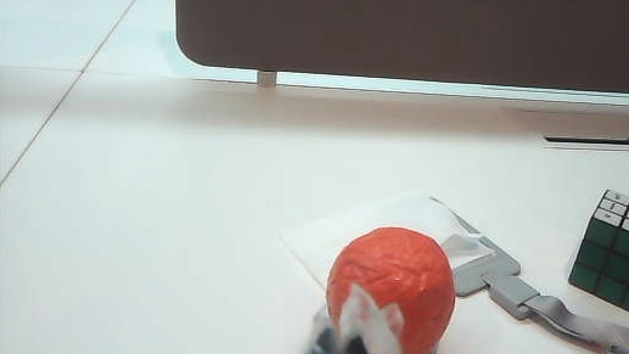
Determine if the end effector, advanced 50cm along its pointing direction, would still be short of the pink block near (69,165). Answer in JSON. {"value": null}
